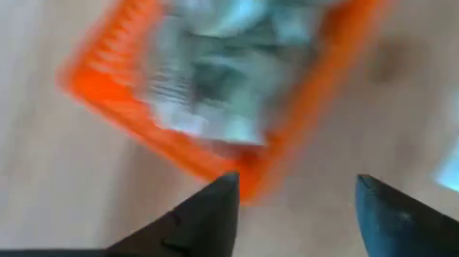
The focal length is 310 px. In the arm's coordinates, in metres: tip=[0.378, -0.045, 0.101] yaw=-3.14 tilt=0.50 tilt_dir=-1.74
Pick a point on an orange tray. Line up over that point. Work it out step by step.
Orange tray: pixel (102, 74)
Spot straight below the gripper: (275, 185)
Gap right in the image ~ -0.092 m
Gap up in the image ~ 0.055 m
Image right, in the arm's axes = (cos(yaw), sin(yaw)) = (cos(-3.14), sin(-3.14)) = (-1.000, -0.002)
Image up, in the arm's axes = (-sin(yaw), cos(yaw)) = (0.002, -1.000)
Move = gap right * image right + gap up * image up = -0.092 * (-1.000, -0.002) + 0.055 * (0.002, -1.000) = (0.092, -0.055) m
Target = tip + move = (0.378, -0.045) + (0.092, -0.055) = (0.470, -0.100) m
Length of the move = sqrt(0.092**2 + (-0.055)**2) = 0.107 m
Lined up before moving (within 0.02 m)? 0.107 >= 0.02, so no
